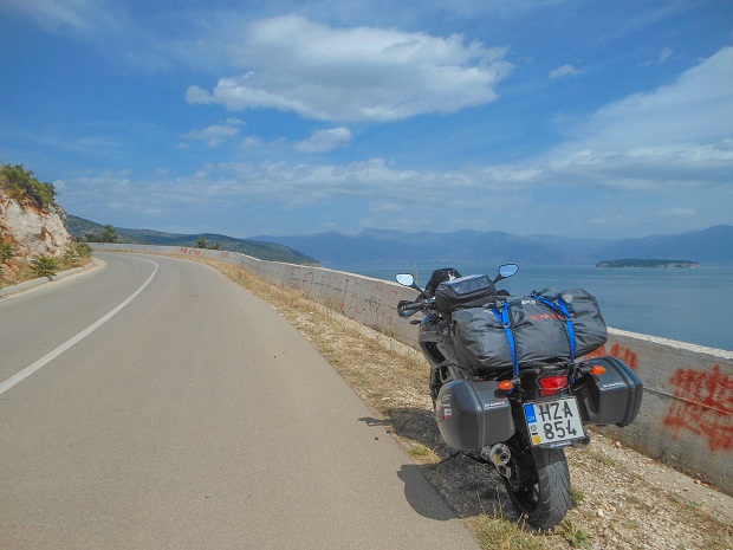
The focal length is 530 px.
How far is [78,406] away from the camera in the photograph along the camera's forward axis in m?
5.52

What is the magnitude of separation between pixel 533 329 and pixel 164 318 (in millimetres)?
10421

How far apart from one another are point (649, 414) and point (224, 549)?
3.61 metres

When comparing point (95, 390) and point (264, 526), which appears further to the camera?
point (95, 390)

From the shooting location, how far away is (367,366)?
7883 mm

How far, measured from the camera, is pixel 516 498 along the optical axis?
3.57 m

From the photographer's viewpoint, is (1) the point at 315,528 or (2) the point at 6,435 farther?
(2) the point at 6,435

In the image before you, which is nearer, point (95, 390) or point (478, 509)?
point (478, 509)

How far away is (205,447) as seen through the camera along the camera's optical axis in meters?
4.49

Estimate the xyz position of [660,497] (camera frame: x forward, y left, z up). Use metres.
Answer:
(3.81, -2.12, -1.60)

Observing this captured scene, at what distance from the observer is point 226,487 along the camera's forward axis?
148 inches

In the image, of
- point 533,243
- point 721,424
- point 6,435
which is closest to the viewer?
point 721,424

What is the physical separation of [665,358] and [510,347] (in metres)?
2.00

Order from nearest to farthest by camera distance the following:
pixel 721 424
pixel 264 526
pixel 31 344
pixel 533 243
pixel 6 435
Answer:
pixel 264 526 < pixel 721 424 < pixel 6 435 < pixel 31 344 < pixel 533 243

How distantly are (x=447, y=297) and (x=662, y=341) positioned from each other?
2085 millimetres

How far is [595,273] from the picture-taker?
18281mm

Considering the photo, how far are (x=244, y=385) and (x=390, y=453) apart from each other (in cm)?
265

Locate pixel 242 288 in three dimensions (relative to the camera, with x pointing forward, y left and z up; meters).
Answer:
(21.95, 5.14, -0.54)

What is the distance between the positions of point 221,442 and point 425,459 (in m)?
1.77

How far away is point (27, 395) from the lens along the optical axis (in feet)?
19.1

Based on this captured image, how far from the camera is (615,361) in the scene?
142 inches

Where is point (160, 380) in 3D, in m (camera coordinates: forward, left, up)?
(6.63, 2.59, -1.32)

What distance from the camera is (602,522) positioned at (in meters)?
3.45
